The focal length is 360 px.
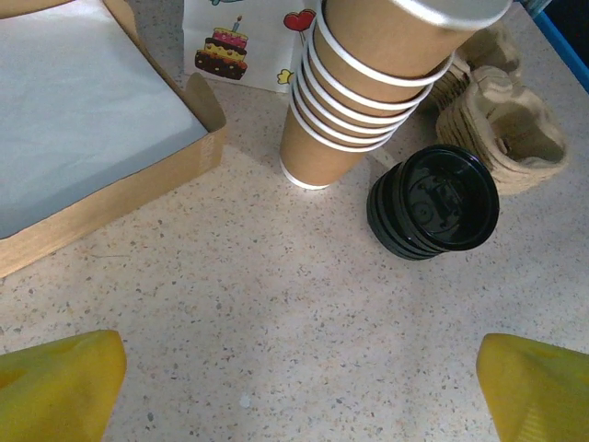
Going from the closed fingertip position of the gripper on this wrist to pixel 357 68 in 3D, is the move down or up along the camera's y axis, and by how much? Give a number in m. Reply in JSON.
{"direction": "up", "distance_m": 0.117}

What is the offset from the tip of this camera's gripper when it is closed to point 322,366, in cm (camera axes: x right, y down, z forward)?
(2.1, 8.1, 18.9)

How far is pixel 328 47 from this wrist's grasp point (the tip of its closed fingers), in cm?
17.3

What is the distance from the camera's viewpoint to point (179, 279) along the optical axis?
0.279 m

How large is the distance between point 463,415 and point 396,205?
185 mm

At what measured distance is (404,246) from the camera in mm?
311

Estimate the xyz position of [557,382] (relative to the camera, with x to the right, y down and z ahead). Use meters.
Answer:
(0.049, 0.030, 0.066)

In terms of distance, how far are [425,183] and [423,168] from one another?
1.3 centimetres

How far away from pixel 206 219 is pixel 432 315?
0.724ft

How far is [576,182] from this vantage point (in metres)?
0.466

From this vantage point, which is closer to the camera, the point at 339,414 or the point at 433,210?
the point at 339,414

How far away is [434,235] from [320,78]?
0.538 ft

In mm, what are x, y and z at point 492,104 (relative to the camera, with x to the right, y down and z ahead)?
(202, -118, 361)

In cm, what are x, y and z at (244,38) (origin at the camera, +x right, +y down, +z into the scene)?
(-4.5, -16.5, 32.3)

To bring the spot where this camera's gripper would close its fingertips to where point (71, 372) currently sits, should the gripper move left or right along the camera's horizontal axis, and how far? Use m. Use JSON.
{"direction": "left", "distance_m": 0.048}

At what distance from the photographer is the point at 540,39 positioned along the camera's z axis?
0.595 metres

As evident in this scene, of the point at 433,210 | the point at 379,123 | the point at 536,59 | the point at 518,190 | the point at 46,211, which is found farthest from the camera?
the point at 536,59

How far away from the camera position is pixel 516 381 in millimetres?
78

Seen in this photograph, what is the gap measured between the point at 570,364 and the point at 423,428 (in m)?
0.257

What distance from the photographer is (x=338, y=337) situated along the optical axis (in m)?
0.295

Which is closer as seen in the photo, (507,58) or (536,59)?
(507,58)

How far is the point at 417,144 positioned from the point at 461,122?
7.5 cm

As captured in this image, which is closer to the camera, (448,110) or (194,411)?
(194,411)

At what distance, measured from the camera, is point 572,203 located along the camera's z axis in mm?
447

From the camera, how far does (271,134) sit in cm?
35.9

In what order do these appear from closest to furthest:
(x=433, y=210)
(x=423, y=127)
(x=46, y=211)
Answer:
(x=46, y=211) → (x=433, y=210) → (x=423, y=127)

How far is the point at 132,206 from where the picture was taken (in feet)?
0.924
